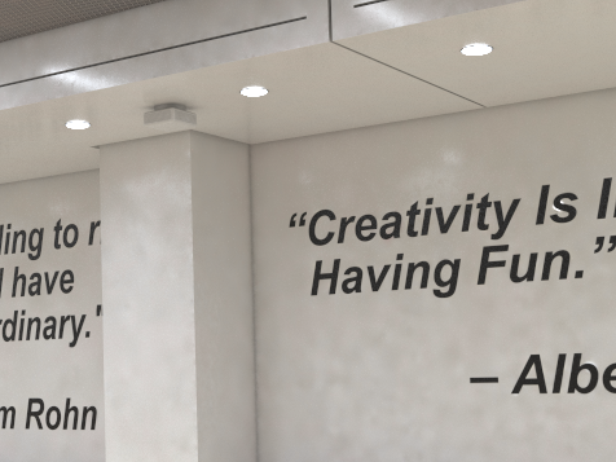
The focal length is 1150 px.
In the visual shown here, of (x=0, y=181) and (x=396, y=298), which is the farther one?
(x=0, y=181)

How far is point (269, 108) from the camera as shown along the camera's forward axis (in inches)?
342

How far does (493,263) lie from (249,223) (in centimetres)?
230

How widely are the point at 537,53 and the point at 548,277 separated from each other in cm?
192

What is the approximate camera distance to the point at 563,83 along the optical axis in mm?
8244

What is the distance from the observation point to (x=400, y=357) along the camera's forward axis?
920 centimetres

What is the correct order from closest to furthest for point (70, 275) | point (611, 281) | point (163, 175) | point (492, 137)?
point (611, 281), point (492, 137), point (163, 175), point (70, 275)

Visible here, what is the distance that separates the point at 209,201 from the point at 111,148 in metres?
1.02

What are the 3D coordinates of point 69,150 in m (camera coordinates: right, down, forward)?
(-2.10, -0.70, 10.07)

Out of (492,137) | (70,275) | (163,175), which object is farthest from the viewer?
(70,275)

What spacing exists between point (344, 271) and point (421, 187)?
0.95 meters

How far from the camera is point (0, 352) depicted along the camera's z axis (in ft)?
38.1

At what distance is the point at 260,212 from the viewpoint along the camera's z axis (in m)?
10.0

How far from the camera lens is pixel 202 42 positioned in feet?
24.5

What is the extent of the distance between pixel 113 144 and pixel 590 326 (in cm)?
426

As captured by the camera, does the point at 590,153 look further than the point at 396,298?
No

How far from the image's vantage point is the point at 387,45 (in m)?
7.11

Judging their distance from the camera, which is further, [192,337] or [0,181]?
[0,181]

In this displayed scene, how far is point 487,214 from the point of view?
891cm

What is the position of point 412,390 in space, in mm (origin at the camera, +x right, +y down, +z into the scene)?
(830, 1269, 9117)

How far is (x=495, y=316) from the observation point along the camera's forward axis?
881cm

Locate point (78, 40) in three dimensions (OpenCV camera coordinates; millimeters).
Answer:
(-1604, -1323, 8064)

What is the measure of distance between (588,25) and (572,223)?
2083 mm
